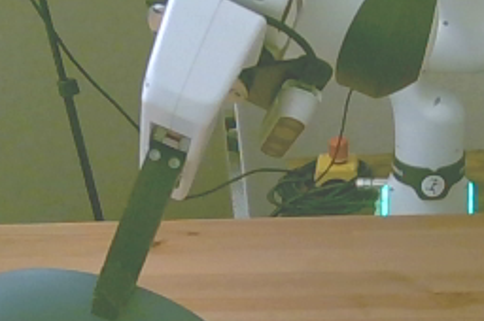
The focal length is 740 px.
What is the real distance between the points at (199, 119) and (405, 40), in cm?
20.7
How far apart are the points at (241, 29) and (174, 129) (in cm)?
7.6
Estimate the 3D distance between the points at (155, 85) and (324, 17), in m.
0.20
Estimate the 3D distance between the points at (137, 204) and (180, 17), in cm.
11.3
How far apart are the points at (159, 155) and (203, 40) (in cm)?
8.5
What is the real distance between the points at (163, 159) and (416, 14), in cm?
21.2
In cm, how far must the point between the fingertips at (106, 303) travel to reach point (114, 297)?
0.9
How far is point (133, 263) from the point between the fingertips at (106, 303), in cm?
2.9
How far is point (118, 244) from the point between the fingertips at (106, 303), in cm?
3.6
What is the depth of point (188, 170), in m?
0.46
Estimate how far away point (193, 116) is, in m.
0.36
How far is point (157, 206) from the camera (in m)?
0.43
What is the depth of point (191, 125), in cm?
37.9
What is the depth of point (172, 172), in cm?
42.5
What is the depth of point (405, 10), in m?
0.51
